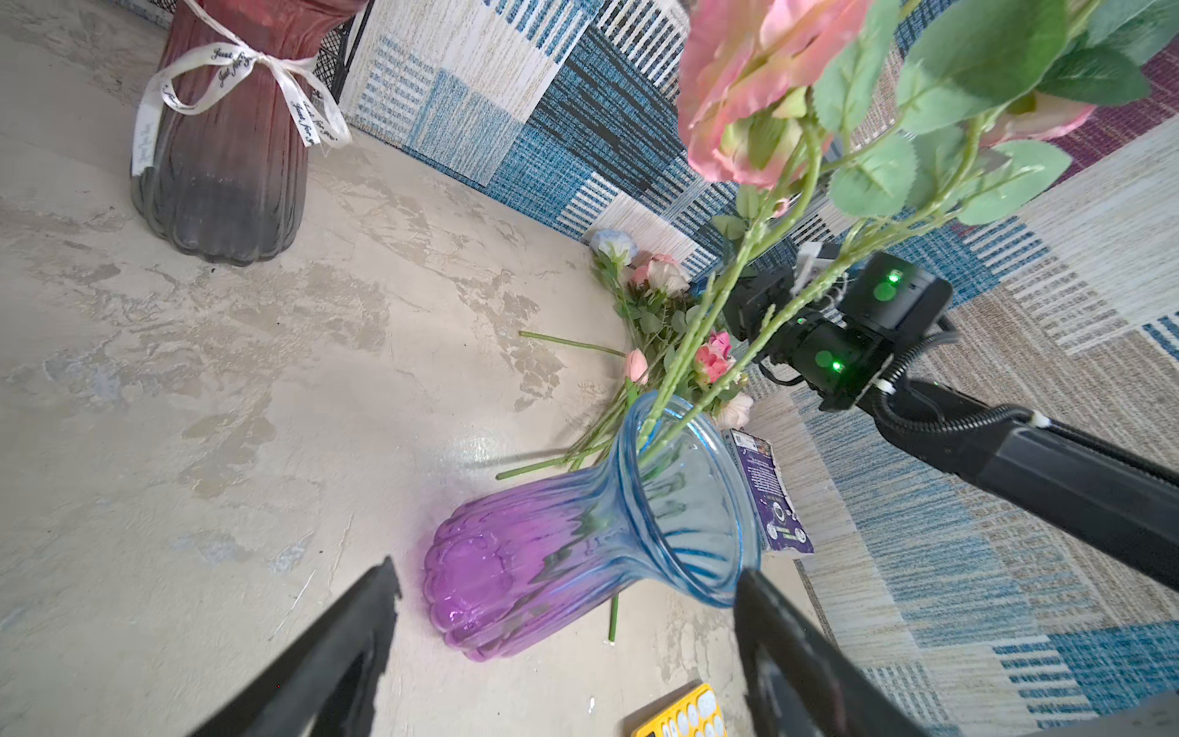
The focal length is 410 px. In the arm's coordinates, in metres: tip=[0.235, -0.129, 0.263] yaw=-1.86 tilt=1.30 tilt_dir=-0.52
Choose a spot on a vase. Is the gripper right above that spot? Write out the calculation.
Vase: at (546, 546)
Where the gripper would land: (286, 705)
Gap right in the image ≈ 0.077 m
Gap up in the image ≈ 0.059 m
Image right, in the arm's axes = (cos(yaw), sin(yaw)) = (cos(-1.86), sin(-1.86)) = (-0.285, -0.958)
Image up, in the arm's axes = (-sin(yaw), cos(yaw)) = (0.958, -0.285)
Move = gap right · image right + gap up · image up = 0.077 · (-0.285, -0.958) + 0.059 · (0.958, -0.285) = (0.035, -0.091) m
New position = tip + move = (0.235, -0.129) + (0.035, -0.091) = (0.270, -0.220) m
Distance to move = √(0.035² + (-0.091)²) = 0.097 m
Lined up (within 0.02 m)? 0.097 ≥ 0.02, so no
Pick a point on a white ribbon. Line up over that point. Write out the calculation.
White ribbon: at (317, 129)
Where the gripper would land: (286, 705)
Gap right in the image ≈ -0.123 m (as if seen from straight overhead; perspective puts the point's pixel right of the landing spot)
Gap up in the image ≈ 0.255 m
Image right, in the arm's axes = (cos(yaw), sin(yaw)) = (cos(-1.86), sin(-1.86)) = (-0.285, -0.958)
Image up, in the arm's axes = (-sin(yaw), cos(yaw)) = (0.958, -0.285)
Move = gap right · image right + gap up · image up = -0.123 · (-0.285, -0.958) + 0.255 · (0.958, -0.285) = (0.279, 0.045) m
New position = tip + move = (0.235, -0.129) + (0.279, 0.045) = (0.514, -0.084) m
Distance to move = √(0.279² + 0.045²) = 0.283 m
Lined up to begin with (within 0.02 m)? 0.283 ≥ 0.02, so no
